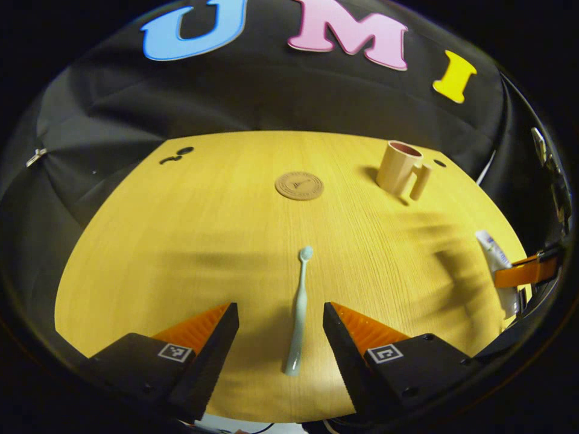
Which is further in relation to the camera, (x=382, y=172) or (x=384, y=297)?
(x=382, y=172)

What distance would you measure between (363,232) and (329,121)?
477mm

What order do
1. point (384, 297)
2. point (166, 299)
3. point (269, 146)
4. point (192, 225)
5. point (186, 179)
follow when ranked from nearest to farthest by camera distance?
1. point (166, 299)
2. point (384, 297)
3. point (192, 225)
4. point (186, 179)
5. point (269, 146)

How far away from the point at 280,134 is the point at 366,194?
380mm

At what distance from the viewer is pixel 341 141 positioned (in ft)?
1.85

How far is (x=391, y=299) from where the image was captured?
0.19 meters

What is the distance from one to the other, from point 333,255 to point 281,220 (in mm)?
98

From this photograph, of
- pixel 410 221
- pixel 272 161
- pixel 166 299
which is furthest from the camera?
pixel 272 161

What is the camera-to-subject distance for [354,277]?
22.0 cm

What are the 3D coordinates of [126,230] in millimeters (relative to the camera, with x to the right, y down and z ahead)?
(-276, 24, 242)

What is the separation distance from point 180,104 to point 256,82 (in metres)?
0.24

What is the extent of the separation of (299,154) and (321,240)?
0.30 m

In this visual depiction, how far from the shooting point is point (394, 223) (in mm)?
307

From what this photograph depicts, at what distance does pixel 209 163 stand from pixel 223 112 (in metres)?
0.23

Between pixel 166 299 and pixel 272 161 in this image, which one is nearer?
pixel 166 299

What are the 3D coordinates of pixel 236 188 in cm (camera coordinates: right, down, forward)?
(-9.8, -6.1, 34.6)

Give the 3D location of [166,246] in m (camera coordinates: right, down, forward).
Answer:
(-0.175, 0.046, 0.232)

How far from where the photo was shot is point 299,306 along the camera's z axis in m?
0.19

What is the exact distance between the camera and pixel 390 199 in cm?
35.7

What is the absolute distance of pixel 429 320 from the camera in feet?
0.54

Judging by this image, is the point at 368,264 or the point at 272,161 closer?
the point at 368,264

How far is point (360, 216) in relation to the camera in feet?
1.02

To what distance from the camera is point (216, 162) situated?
42.1 centimetres
